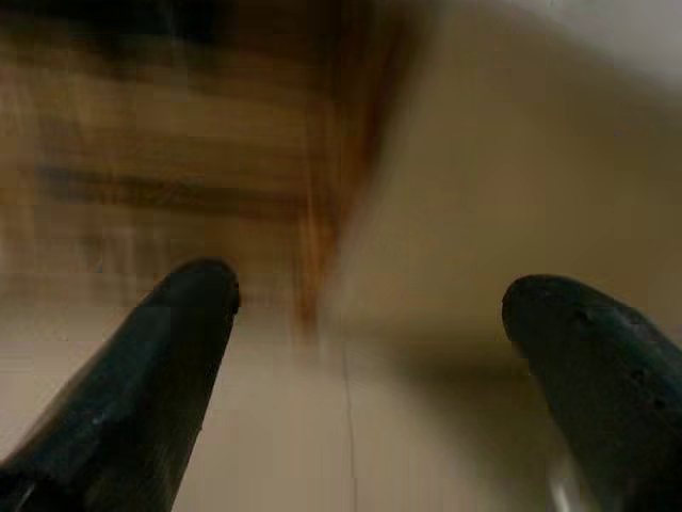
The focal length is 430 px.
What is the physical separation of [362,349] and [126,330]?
0.777 m

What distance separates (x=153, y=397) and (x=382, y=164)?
0.432 m

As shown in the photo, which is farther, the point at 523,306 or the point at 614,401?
the point at 523,306

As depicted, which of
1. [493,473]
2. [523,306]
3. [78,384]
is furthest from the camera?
[493,473]

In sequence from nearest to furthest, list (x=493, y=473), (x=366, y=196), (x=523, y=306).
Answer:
(x=523, y=306)
(x=366, y=196)
(x=493, y=473)

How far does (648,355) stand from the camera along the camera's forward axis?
6.3 cm

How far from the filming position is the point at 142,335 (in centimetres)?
6.5

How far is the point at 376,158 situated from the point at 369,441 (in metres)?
0.514

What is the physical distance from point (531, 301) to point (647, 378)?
0.091 feet

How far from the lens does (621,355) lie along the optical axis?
65 millimetres

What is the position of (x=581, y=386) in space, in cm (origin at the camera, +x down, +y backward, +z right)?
(2.3, -7.2, 4.0)

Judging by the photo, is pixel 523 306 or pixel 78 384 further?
pixel 523 306

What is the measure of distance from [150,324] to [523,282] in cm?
7.6

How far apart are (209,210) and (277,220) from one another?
13.2 cm

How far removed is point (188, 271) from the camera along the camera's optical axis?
0.294ft

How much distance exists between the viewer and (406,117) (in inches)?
15.77

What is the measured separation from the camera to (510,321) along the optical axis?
0.327ft

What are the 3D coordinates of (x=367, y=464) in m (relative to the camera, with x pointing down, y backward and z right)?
(0.363, -0.729, 0.043)

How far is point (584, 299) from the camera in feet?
0.252

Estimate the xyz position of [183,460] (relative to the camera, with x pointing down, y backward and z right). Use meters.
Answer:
(0.036, -0.074, -0.027)

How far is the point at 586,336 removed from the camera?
7.0 cm

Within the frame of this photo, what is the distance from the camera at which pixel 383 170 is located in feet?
1.567
